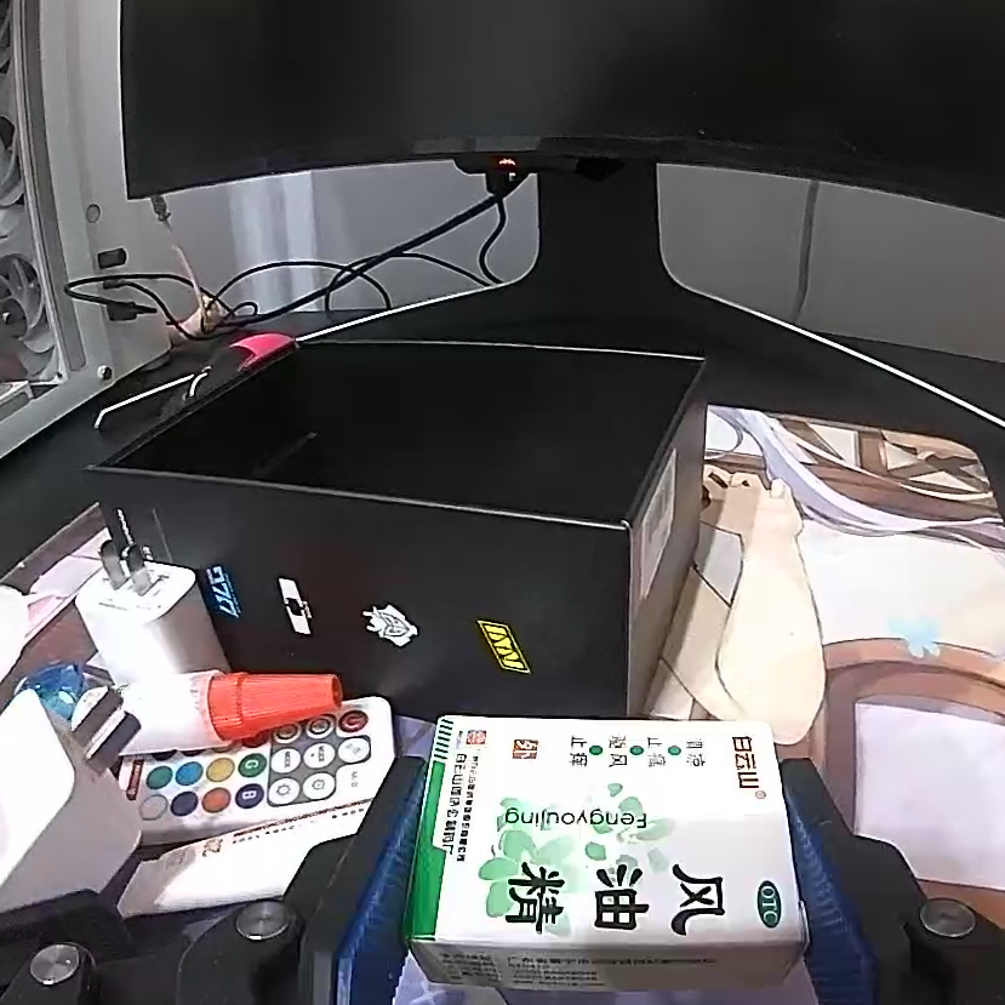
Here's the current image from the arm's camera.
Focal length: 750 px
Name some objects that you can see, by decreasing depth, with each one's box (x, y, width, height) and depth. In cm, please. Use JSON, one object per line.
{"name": "white remote control", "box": [121, 697, 274, 149], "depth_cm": 18.7}
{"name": "white power adapter", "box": [76, 541, 153, 144], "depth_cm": 18.1}
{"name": "white tube with orange cap", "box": [120, 672, 223, 83], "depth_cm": 18.0}
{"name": "black open box", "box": [96, 339, 611, 379], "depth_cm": 17.0}
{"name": "cardboard box", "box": [404, 718, 401, 272], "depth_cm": 9.9}

